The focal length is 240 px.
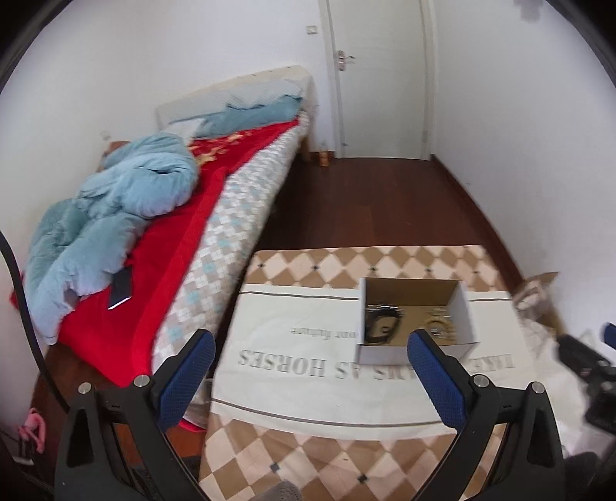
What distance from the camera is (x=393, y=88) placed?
1546 millimetres

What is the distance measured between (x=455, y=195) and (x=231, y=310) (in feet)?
5.641

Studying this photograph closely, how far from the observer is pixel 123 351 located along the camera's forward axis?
326mm

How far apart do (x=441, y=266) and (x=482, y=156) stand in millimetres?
1206

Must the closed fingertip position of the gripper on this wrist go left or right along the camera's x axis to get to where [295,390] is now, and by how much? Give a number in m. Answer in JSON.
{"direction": "left", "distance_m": 0.022}

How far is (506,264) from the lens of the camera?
0.935 m

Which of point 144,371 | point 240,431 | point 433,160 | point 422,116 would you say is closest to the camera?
point 240,431

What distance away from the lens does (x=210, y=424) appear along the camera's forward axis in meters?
0.279

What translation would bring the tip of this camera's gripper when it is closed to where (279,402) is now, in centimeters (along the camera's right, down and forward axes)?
(-4.5, 17.6, 17.5)

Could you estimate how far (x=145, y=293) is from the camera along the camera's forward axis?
417 millimetres

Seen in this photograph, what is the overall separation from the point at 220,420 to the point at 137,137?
8.943ft

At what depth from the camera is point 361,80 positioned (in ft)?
5.057

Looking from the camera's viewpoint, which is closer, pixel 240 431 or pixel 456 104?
pixel 240 431

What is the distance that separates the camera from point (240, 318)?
1.392ft

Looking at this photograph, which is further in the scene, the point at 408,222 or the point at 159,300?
the point at 408,222

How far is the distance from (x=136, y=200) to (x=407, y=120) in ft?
7.023

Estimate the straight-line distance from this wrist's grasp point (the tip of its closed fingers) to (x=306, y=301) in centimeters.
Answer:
31.0

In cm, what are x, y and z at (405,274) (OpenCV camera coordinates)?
(19.5, 2.6, 45.6)

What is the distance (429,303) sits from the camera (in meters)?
0.389

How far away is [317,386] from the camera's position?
1.050 feet

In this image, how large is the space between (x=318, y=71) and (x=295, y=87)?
27.1 centimetres

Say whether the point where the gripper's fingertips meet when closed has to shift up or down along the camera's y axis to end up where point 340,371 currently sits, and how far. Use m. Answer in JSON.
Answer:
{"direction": "down", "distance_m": 0.135}

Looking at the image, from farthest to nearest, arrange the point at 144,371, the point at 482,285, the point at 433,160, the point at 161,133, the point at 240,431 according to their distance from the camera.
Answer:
1. the point at 433,160
2. the point at 161,133
3. the point at 482,285
4. the point at 144,371
5. the point at 240,431

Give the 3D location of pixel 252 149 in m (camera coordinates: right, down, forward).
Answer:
(-0.275, -0.536, 1.020)

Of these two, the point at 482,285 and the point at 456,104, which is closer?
the point at 482,285

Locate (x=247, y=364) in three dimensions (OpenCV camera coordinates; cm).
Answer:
(-10.3, 17.1, 35.4)

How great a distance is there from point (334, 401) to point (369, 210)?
1285mm
